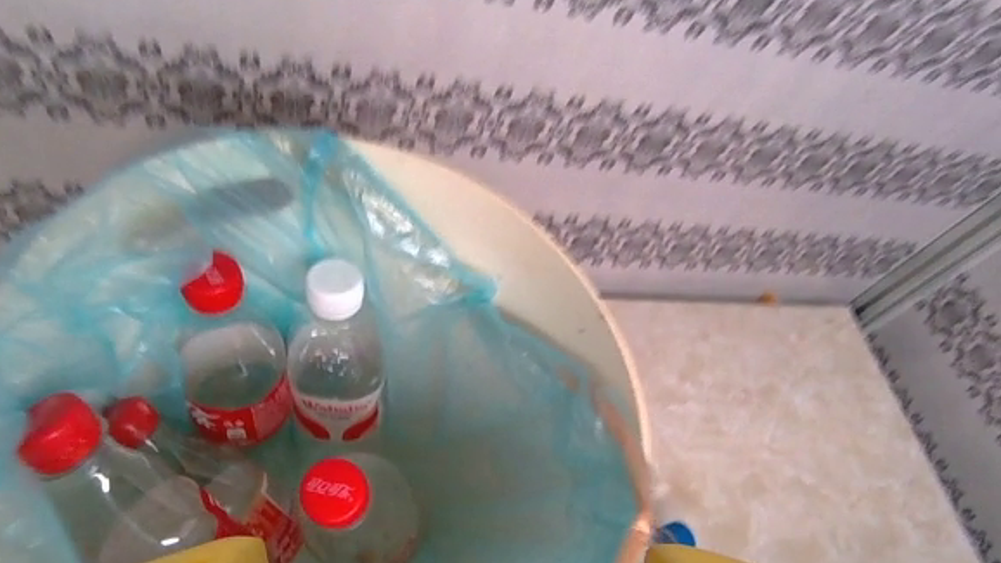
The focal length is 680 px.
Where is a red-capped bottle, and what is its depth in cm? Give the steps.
Position in the image: (232, 354)
Opposite edges: (180, 354), (282, 343)
Size in pixels = sqrt((282 - 180)^2 + (354 - 343)^2) = 103 px
Real size ≈ 5.5 cm
Depth = focal length * real size / size in pixels = 680 * 5.5 / 103 = 36.3 cm
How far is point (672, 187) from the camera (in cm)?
62.8
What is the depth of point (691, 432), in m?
0.68
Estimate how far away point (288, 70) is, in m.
0.45
